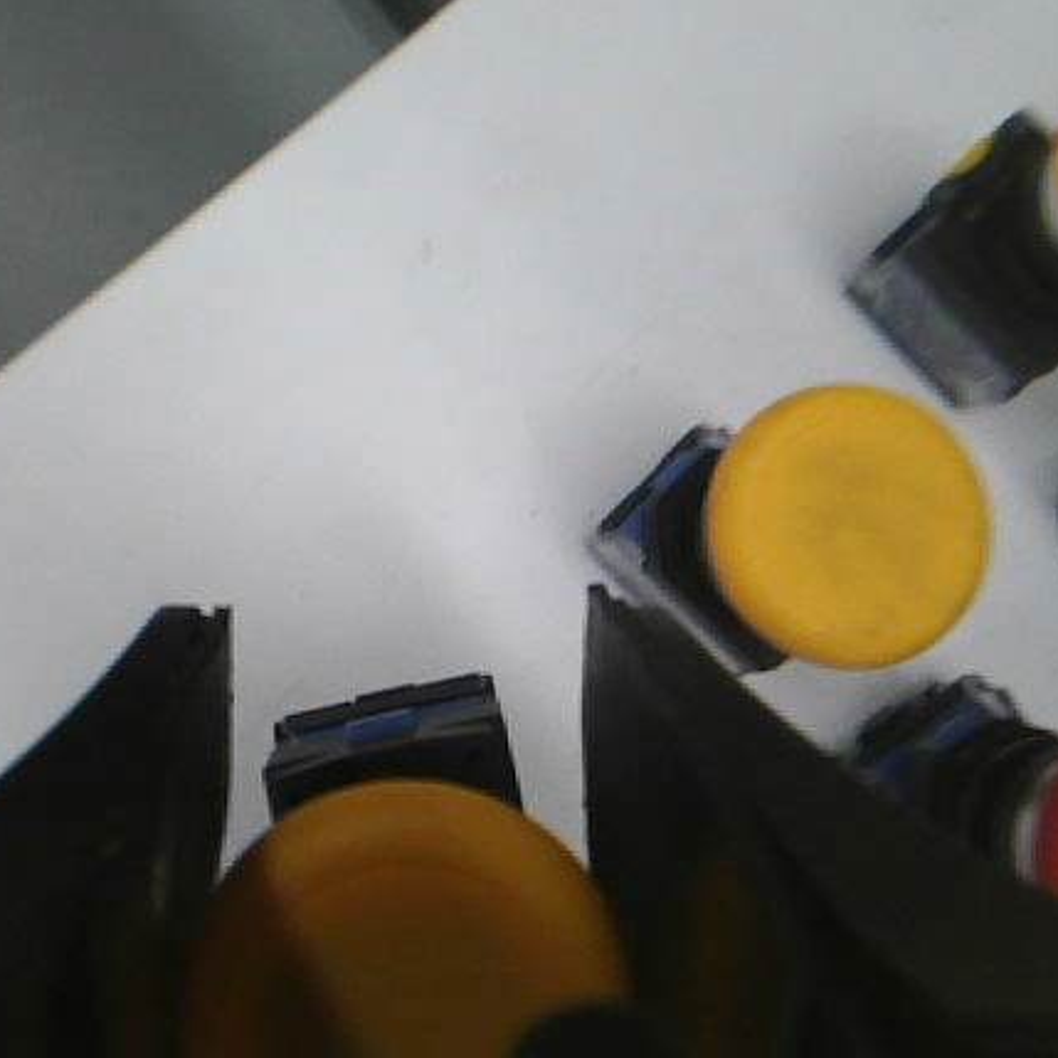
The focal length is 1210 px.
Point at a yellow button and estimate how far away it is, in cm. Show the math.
Position in the image: (849, 509)
Endpoints: (747, 426), (950, 628)
Size in the image = √((950 − 747)² + (628 − 426)²) = 286 px
Actual size ≈ 3.7 cm
Depth = focal length × actual size ÷ size in the image = 1210 × 3.7 ÷ 286 = 15.7 cm
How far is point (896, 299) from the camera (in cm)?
23.3
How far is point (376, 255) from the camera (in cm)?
24.5
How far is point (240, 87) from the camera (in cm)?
103.2
